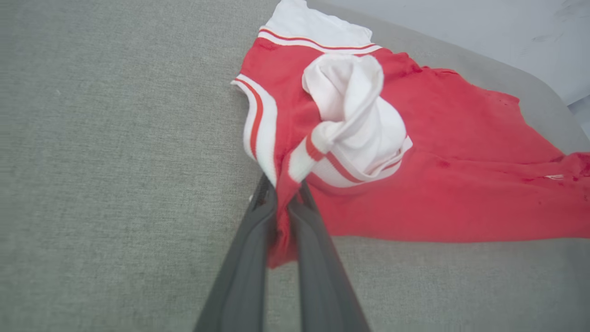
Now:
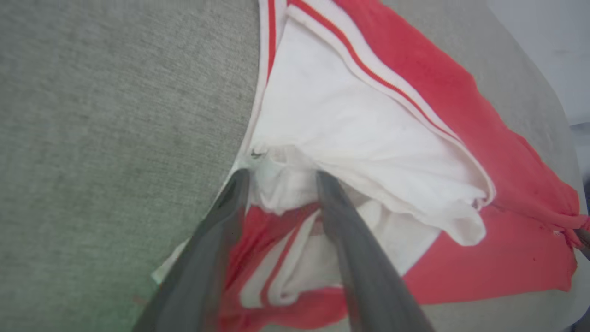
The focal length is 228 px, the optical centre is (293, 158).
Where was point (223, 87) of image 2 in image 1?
[214, 227]
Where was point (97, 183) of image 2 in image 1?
[154, 311]
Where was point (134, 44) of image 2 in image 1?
[160, 220]
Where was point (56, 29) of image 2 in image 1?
[118, 227]
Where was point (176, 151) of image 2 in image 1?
[193, 278]
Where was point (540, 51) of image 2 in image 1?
[488, 71]
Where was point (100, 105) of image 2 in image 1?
[148, 264]
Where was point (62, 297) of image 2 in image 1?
out of view
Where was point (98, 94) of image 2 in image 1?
[146, 258]
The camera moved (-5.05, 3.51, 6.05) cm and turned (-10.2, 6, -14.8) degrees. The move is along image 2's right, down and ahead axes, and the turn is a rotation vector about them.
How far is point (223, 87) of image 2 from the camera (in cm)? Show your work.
In image 1: (214, 227)
Lens distortion: small
Without the rotation = (214, 227) rotated by (10.2, -6, 14.8) degrees = (179, 161)
Parallax in y = 161 − 87 = 74 px
Pixels from centre = 161 − 158 = 3 px
Depth = (focal length × move down − pixels from centre × move ahead) / parallax = (228 × 3.51 − 3 × 6.05) / 74 = (800.28 − 18.15) / 74 = 782.13 / 74 = 10.6 cm
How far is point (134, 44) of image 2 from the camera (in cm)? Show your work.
In image 1: (160, 220)
Lens distortion: small
Without the rotation = (160, 220) rotated by (10.2, -6, 14.8) degrees = (122, 141)
Parallax in y = 141 − 44 = 97 px
Pixels from centre = 141 − 158 = -17 px
Depth = (focal length × move down − pixels from centre × move ahead) / parallax = (228 × 3.51 − (-17) × 6.05) / 97 = (800.28 − (-102.85)) / 97 = 903.13 / 97 = 9.3 cm
